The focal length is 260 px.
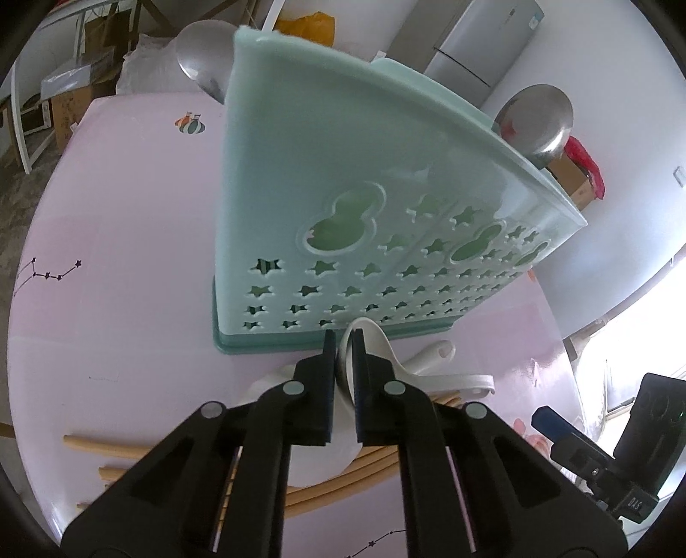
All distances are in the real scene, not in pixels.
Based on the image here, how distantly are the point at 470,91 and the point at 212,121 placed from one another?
1862 millimetres

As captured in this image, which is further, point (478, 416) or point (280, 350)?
point (280, 350)

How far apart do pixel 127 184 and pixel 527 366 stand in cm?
42.8

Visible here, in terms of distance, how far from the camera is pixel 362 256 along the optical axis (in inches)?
3.06

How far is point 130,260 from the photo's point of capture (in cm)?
12.7

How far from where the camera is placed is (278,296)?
89 mm

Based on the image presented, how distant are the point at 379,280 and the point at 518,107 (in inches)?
4.40

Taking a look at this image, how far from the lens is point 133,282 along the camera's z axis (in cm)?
12.2

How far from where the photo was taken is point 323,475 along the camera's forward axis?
108 mm

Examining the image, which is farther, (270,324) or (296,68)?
(270,324)

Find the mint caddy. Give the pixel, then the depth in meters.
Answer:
[365, 206], 0.058 meters

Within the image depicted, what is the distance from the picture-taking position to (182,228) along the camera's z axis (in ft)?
0.51

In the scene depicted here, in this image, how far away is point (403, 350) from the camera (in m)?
0.18

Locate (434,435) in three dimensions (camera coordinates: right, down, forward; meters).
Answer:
(0.023, 0.042, 0.056)

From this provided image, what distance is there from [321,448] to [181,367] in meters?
0.08

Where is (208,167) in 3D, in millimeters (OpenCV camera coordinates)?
(-121, -93, 197)

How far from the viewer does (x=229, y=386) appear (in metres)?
0.12

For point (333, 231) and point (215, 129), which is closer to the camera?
point (333, 231)
